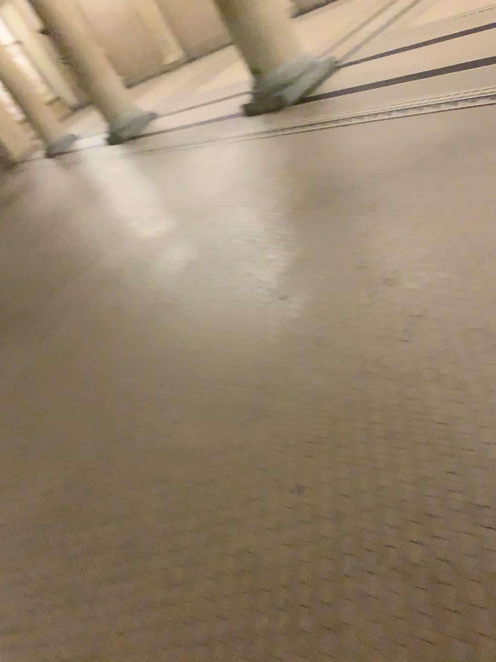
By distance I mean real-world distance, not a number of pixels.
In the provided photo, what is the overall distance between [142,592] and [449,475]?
3.05 ft

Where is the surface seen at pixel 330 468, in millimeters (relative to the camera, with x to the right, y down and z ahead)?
(245, 419, 1599)

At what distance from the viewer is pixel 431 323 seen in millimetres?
1860

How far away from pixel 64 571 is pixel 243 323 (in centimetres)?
123

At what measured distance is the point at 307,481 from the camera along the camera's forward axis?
1.61 m

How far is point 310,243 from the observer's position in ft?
9.27

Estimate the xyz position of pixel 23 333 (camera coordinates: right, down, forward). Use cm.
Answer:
(-167, 7, 412)

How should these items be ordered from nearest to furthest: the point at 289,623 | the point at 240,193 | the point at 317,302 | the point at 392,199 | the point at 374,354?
the point at 289,623
the point at 374,354
the point at 317,302
the point at 392,199
the point at 240,193

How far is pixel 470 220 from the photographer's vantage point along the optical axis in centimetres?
223

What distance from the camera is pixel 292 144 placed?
442 centimetres

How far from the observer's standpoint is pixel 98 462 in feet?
7.36

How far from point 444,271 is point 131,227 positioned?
345 centimetres

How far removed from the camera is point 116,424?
7.91ft

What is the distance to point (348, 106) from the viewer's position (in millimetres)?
4453

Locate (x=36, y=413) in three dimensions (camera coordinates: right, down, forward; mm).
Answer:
(-1112, 474, 2906)

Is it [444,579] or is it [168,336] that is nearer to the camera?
[444,579]

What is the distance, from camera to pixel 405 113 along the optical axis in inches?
141

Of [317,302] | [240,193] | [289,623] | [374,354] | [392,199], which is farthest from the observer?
[240,193]

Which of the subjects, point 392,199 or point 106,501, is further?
point 392,199

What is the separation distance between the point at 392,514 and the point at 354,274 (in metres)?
1.21

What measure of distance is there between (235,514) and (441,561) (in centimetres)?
63

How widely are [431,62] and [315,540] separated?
395cm

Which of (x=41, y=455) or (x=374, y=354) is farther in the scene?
(x=41, y=455)
